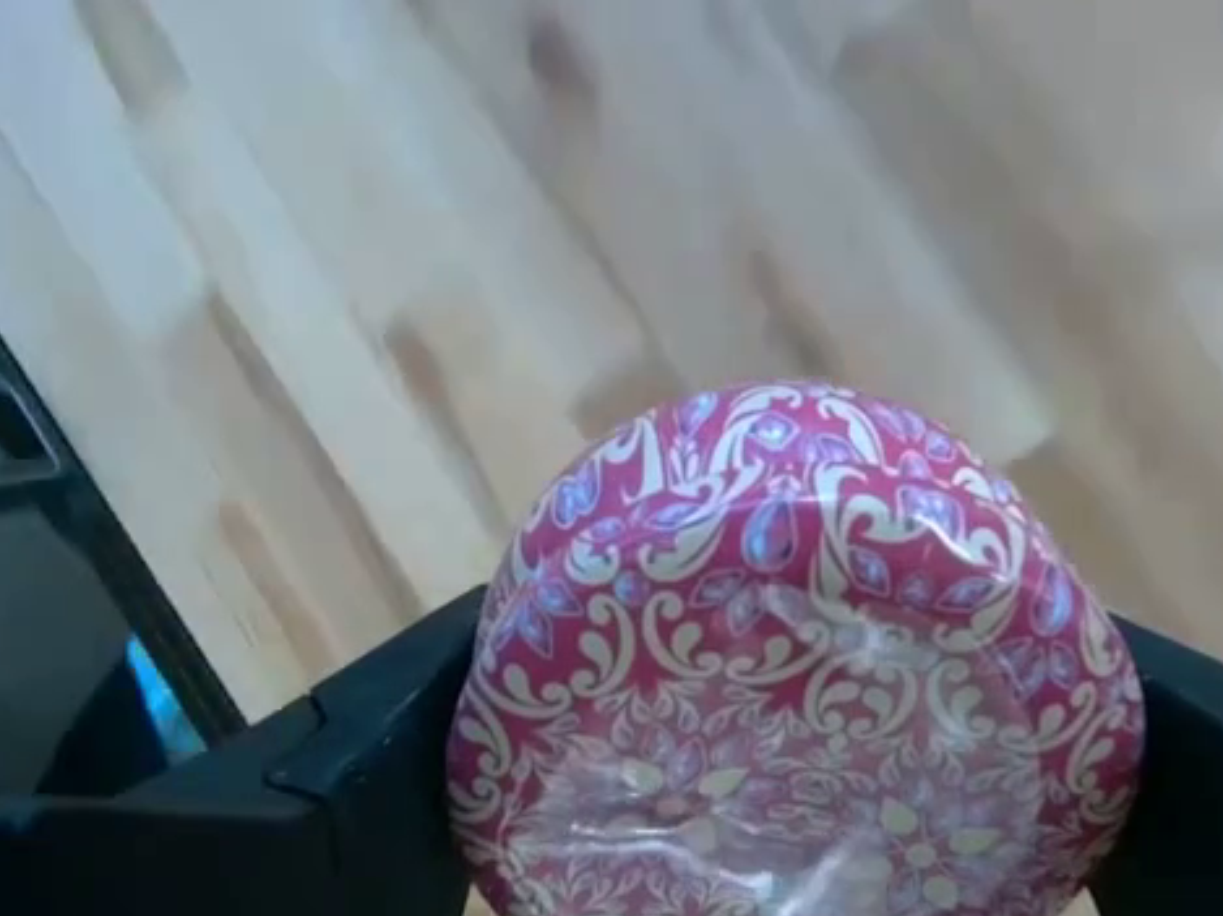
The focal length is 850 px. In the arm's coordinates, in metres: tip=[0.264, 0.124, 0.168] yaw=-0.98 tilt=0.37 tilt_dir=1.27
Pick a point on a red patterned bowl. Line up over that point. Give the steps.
Red patterned bowl: at (796, 732)
Where the gripper would land: (778, 616)
Offset right in the image ≈ 0.007 m
Offset up in the image ≈ -0.001 m
Image right, in the arm's axes = (cos(yaw), sin(yaw)) = (cos(-0.98), sin(-0.98)) = (0.557, -0.830)
Image up, in the arm's axes = (-sin(yaw), cos(yaw)) = (0.830, 0.557)
Move = offset right × image right + offset up × image up = 0.007 × (0.557, -0.830) + (-0.001) × (0.830, 0.557) = (0.003, -0.006) m
New position = tip + move = (0.264, 0.124) + (0.003, -0.006) = (0.267, 0.118) m
Length of the move = √(0.003² + (-0.006)²) = 0.007 m
Lined up before moving (within 0.02 m)? 0.007 < 0.02, so yes
